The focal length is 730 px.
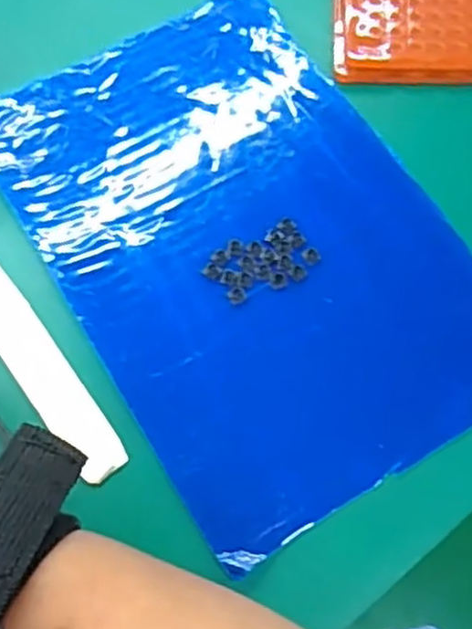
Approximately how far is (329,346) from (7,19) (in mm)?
222

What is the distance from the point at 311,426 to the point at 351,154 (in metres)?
0.121

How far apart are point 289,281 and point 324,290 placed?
0.014m

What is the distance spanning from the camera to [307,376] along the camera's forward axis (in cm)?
27.4

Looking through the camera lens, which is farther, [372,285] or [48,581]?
[372,285]

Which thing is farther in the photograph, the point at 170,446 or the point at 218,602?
the point at 170,446

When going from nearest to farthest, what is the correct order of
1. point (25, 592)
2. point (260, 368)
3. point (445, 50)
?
point (25, 592) → point (260, 368) → point (445, 50)

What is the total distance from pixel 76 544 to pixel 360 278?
0.153m

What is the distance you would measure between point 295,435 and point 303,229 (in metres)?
0.086

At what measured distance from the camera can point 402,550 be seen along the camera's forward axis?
0.803 feet

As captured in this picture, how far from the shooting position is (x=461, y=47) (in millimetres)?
329

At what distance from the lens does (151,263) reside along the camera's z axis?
291 mm

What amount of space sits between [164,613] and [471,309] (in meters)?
0.165

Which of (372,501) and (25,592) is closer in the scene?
(25,592)

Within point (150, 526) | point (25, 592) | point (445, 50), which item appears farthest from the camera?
point (445, 50)

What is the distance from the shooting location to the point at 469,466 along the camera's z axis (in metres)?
0.257

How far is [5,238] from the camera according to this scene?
11.70 inches

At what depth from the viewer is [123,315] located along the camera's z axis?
281 millimetres

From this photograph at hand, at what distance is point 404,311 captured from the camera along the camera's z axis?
0.283m

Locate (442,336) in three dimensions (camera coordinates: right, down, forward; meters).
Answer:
(0.078, 0.009, 0.277)

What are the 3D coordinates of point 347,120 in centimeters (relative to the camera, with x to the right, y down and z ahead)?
(4.8, -8.2, 32.4)

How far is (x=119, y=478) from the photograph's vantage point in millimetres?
254

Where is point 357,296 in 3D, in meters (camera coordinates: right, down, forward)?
(0.048, -0.007, 0.287)
